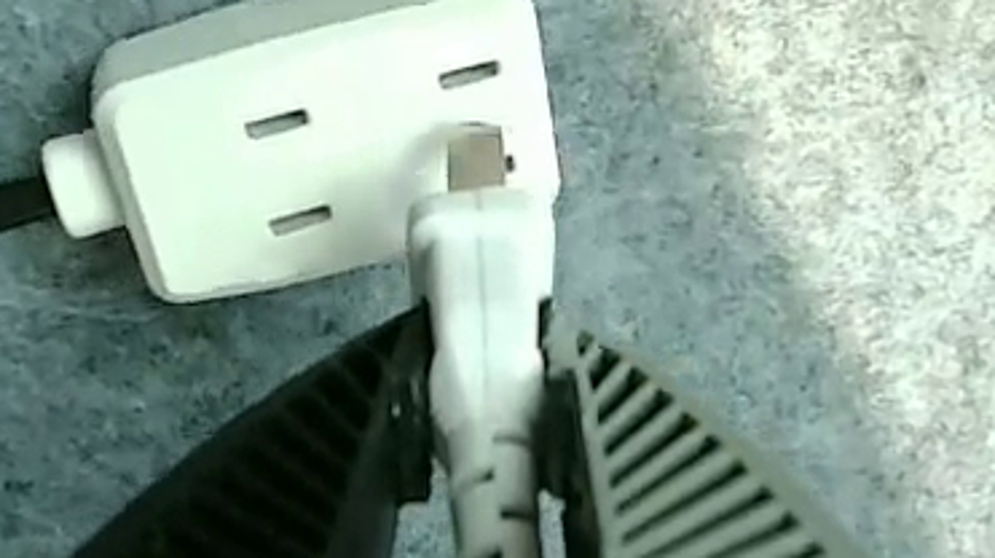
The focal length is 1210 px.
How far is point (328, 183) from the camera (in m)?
0.138
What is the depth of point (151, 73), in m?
0.131
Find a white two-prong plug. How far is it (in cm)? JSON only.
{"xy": [481, 272], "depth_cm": 12.1}
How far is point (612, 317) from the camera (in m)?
0.178
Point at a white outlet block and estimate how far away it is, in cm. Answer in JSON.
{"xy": [315, 164], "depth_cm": 13.6}
